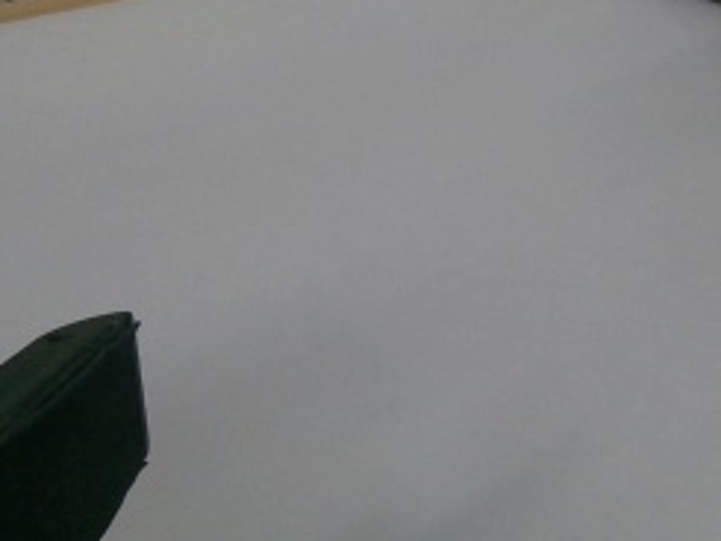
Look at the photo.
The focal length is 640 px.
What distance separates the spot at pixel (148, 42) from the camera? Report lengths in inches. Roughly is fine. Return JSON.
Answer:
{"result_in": 13}
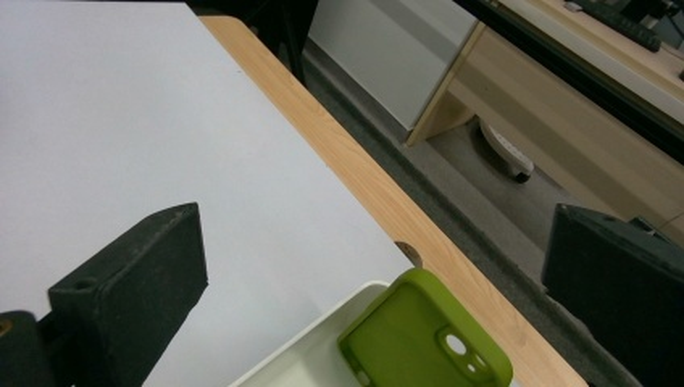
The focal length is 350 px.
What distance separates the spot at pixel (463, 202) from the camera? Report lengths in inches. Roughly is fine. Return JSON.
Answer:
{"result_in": 60}
